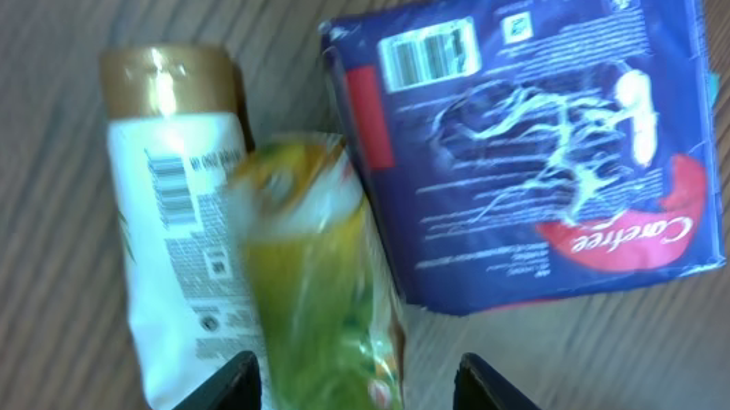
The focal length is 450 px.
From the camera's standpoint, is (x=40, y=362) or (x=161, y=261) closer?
(x=161, y=261)

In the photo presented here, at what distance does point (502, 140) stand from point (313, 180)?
69mm

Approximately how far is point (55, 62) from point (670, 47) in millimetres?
236

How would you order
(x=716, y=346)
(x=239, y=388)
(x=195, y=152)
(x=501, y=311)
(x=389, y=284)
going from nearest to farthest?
(x=239, y=388)
(x=195, y=152)
(x=389, y=284)
(x=501, y=311)
(x=716, y=346)

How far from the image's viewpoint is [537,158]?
0.525ft

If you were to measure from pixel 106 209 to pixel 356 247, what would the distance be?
0.384 ft

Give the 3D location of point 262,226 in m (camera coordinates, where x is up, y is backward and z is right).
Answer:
(-0.008, -0.159, -0.037)

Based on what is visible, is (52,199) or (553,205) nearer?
(553,205)

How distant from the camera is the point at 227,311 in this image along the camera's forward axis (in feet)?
0.57

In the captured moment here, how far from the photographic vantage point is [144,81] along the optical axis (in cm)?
15.2

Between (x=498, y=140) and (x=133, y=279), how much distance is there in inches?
5.84

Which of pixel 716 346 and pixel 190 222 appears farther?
pixel 716 346

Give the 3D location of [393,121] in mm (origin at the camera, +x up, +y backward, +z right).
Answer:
(31, -167, 10)

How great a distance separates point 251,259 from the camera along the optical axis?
6.44 inches

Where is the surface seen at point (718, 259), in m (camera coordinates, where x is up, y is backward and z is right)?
(-0.020, -0.166, 0.131)

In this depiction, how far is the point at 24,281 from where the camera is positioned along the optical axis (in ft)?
0.63

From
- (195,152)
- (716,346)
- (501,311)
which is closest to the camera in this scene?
(195,152)

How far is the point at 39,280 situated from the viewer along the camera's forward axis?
0.19 metres

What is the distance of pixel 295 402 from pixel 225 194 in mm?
86

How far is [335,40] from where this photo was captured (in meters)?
0.17

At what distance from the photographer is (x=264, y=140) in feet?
0.68

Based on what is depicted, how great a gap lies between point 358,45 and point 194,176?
0.08 metres

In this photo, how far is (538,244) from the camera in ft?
0.55
